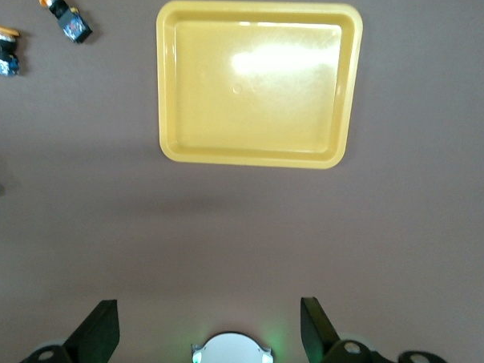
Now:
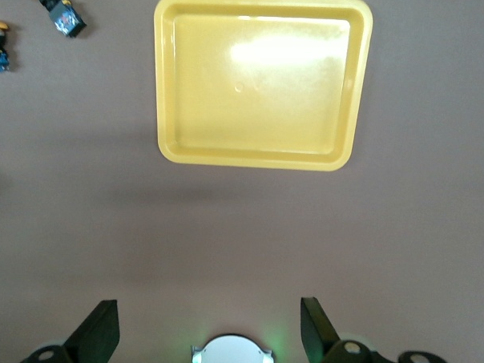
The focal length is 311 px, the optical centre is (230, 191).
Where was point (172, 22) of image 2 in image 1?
[173, 28]
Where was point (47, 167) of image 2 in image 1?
[53, 166]
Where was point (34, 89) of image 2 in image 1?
[42, 92]
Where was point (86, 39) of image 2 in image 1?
[92, 45]
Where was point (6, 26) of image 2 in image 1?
[17, 32]
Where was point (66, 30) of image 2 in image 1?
[73, 36]
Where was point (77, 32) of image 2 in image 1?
[84, 38]
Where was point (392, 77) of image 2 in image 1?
[383, 78]
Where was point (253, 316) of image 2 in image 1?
[252, 314]
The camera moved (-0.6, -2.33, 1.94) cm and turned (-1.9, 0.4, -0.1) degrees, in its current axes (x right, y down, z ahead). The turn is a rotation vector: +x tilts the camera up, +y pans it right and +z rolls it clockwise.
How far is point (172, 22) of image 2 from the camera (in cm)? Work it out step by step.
Same point in image 1: (173, 28)
Lens distortion: small
With the camera's turn undone = (173, 28) rotated by (1.9, -0.4, 0.1) degrees = (170, 14)
Shift in y = 14 - 22 = -8 px, too small to triangulate
Depth ~ 49.9 cm
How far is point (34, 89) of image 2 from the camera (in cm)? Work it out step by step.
Same point in image 1: (42, 92)
Lens distortion: small
With the camera's turn undone = (42, 92) rotated by (1.9, -0.4, 0.1) degrees = (37, 80)
Shift in y = 80 - 89 = -9 px, too small to triangulate
Depth ~ 55.2 cm
